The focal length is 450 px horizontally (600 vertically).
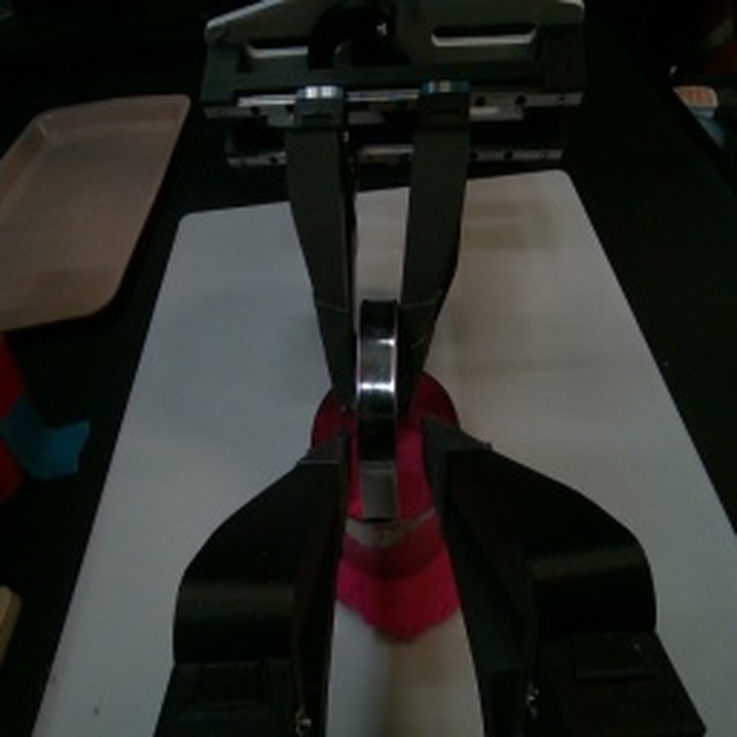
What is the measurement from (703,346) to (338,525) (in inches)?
8.05

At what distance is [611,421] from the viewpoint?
0.666ft

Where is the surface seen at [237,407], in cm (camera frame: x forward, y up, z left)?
(22.4, -1.4, 6.5)

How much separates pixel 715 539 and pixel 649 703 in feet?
0.476

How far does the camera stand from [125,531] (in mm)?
196

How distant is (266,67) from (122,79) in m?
0.362

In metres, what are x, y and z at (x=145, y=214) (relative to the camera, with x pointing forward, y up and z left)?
(0.304, 0.080, 0.152)

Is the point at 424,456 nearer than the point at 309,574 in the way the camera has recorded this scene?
No

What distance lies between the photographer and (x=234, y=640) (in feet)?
0.229

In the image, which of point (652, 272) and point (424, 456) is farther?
point (652, 272)

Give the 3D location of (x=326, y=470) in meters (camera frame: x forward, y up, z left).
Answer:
(0.110, -0.018, 0.010)

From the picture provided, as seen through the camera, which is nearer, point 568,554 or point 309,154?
point 568,554

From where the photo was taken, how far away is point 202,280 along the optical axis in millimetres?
274

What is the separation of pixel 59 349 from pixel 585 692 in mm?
287

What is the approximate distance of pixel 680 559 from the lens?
0.561 ft

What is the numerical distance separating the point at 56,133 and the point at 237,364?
0.973 feet

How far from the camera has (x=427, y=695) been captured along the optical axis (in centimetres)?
15.5

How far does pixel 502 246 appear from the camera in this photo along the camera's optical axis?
0.878ft

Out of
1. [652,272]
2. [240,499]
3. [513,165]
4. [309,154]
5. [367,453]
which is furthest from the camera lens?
[513,165]

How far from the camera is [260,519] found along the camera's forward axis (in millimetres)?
89

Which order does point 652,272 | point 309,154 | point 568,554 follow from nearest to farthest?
1. point 568,554
2. point 309,154
3. point 652,272

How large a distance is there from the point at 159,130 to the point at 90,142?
0.060 m

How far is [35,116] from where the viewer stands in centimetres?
41.2
